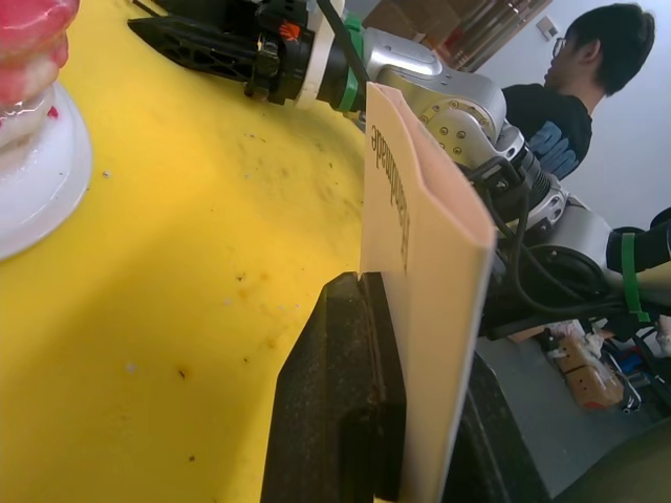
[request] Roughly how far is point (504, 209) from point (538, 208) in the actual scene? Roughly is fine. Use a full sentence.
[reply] A string stretched from point (504, 209) to point (538, 208) would measure 34mm.
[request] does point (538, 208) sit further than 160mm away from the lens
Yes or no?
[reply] Yes.
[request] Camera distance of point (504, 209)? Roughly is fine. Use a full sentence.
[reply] Seen from the camera, point (504, 209) lies at a depth of 300mm.
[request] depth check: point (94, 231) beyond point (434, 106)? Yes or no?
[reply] No.
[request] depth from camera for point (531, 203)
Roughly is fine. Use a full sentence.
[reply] Point (531, 203) is at a depth of 306mm.
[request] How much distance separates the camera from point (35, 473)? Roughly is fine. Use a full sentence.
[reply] The range from the camera to point (35, 473) is 108mm.
